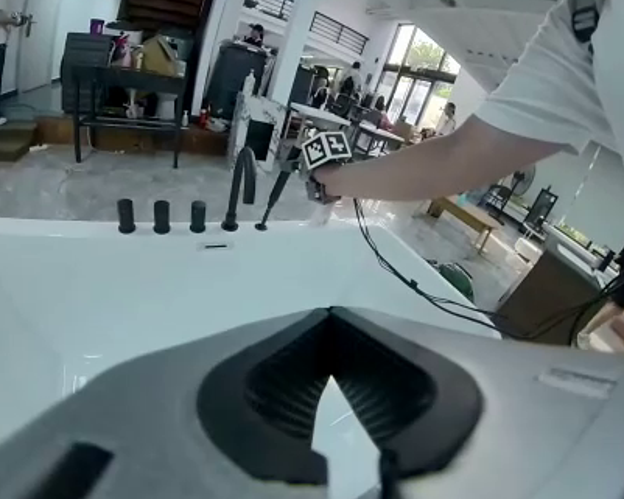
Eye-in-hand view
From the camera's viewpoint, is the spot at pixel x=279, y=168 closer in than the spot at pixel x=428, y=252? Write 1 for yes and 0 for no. 0
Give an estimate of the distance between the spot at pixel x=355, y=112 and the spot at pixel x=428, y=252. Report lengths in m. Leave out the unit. 3.07
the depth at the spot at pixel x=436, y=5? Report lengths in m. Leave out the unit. 1.83
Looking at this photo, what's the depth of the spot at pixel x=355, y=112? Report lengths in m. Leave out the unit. 3.88
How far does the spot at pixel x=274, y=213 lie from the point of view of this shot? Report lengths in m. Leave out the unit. 2.00
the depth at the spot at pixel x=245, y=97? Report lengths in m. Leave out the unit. 1.90
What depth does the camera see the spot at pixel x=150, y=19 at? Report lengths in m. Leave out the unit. 2.22
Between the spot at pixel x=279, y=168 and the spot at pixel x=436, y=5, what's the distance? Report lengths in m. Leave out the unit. 3.19
